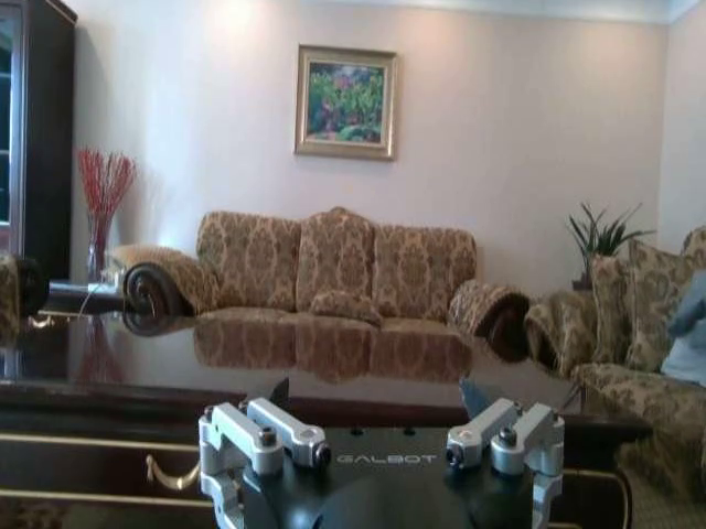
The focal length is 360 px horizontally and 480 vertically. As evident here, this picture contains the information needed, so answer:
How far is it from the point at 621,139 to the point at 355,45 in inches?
89.43

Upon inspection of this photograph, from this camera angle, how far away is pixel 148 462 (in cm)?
78.3

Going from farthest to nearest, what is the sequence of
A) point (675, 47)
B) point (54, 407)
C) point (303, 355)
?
point (675, 47) > point (303, 355) > point (54, 407)

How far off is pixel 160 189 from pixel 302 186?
114.8cm

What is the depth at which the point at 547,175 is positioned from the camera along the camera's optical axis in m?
2.93

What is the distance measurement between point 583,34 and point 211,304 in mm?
3306

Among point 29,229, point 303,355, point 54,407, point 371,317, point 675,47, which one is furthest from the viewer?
point 675,47

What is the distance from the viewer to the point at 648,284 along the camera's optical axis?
1.49m

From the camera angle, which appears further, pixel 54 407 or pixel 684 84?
pixel 684 84

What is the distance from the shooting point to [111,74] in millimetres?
2864

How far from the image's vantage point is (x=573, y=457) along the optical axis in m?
0.80

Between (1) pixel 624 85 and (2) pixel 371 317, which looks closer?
(2) pixel 371 317

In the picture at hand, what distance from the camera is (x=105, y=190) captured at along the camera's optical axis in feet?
8.97

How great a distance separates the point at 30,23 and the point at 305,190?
2030 millimetres

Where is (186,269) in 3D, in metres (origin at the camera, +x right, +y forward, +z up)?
(-1.044, 2.213, 0.000)

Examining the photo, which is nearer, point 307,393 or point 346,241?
point 307,393

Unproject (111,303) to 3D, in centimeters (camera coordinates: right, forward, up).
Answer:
(-141.6, 207.0, -15.0)

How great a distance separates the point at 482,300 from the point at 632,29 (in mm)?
2434

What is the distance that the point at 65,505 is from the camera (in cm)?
83.2

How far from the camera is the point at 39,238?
2576 millimetres

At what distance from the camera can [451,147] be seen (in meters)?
2.92

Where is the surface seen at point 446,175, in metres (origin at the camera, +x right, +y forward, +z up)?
(0.737, 2.920, 0.573)

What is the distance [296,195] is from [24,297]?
174.6 centimetres
